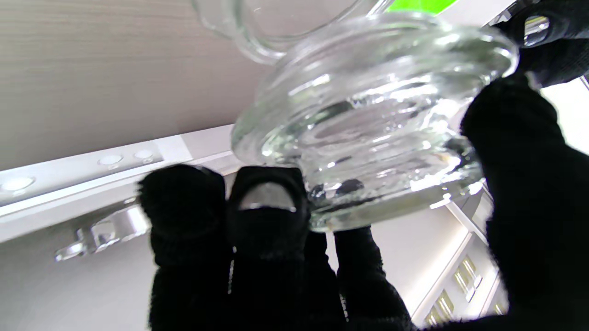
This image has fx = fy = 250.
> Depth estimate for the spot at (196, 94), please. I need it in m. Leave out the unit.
0.366
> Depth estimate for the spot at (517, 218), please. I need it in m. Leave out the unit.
0.056
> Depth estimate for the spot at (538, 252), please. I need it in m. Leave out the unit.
0.050
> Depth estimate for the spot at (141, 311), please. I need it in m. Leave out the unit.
0.297
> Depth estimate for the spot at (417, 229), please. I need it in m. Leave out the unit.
0.584
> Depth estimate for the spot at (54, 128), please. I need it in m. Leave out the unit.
0.291
